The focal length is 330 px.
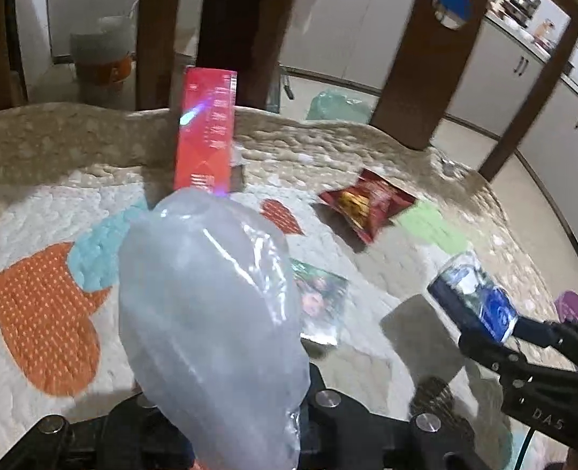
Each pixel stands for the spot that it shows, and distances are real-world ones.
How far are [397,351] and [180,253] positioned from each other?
21.7 cm

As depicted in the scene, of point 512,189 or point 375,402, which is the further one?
point 512,189

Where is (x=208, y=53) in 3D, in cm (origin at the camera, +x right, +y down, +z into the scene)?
(-6.9, -17.3, 27.1)

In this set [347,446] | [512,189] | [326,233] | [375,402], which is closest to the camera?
[347,446]

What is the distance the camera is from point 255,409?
2.54 inches

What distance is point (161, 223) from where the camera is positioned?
0.07 metres

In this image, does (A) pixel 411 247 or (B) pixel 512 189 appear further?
(B) pixel 512 189

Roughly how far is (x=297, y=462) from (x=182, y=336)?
0.138 feet

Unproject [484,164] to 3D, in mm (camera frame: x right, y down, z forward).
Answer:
(295, -107, 424)

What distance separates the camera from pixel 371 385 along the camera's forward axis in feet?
0.69

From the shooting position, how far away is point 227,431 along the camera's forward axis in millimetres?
61

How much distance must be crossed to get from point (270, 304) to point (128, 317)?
1.24 inches

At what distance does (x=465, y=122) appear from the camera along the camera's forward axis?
1860mm

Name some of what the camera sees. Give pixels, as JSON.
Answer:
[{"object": "clear plastic bag", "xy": [209, 323]}]

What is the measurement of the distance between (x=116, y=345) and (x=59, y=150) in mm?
198

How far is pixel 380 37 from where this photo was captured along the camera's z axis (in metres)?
1.38

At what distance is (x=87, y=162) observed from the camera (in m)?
0.26

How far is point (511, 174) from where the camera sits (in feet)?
5.63
